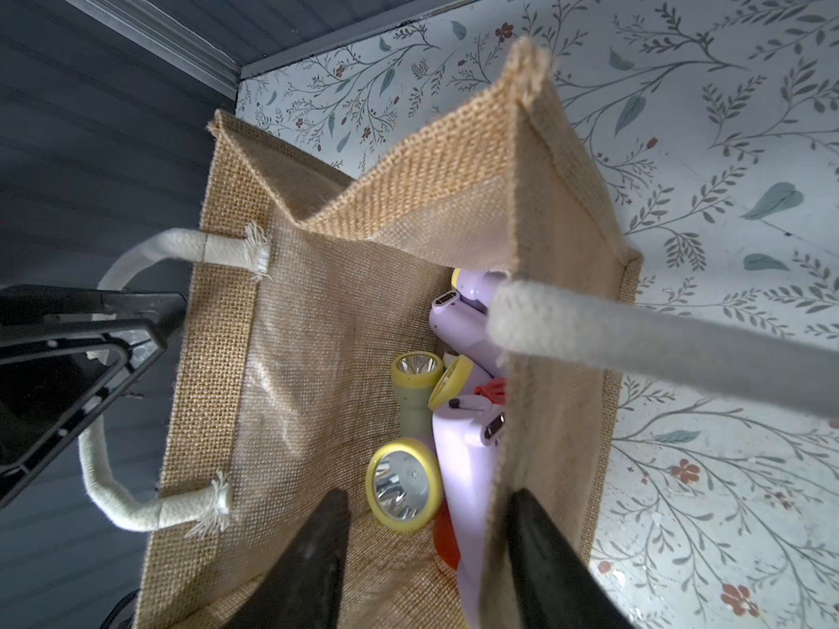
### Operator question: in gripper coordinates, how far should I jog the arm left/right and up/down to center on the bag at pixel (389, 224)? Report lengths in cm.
The gripper should go 1.6 cm to the left and 5.9 cm up.

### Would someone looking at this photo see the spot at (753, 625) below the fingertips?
Yes.

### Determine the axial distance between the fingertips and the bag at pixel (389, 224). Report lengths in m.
Approx. 0.056 m.

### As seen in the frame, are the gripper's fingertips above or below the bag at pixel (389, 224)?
The gripper's fingertips appear below the bag at pixel (389, 224) in the frame.

